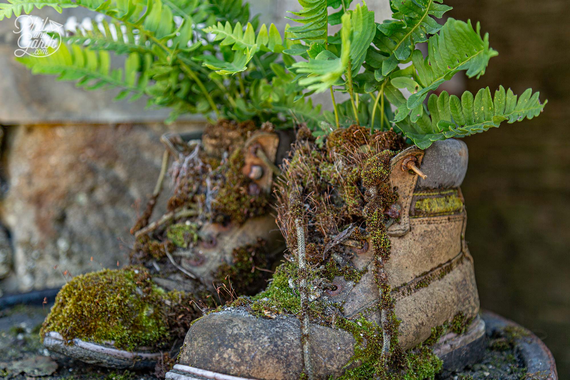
Work out which of the boot with moss at (179, 252) and the pair of muddy boots is closer to the camera.
A) the boot with moss B) the pair of muddy boots
B)

please estimate depth for the boot sole at (100, 353)
A) 24 cm B) 93 cm C) 183 cm D) 47 cm
D)

Report the depth value at the moss clump on boot at (116, 310).
A) 49 cm B) 22 cm
A)

Tell which is farther away: the surface at (459, 49) or the surface at (168, 75).
A) the surface at (459, 49) B) the surface at (168, 75)
B)

How far away does the surface at (345, 206) sit from the point where this was shot?
A) 48 cm B) 73 cm
A)

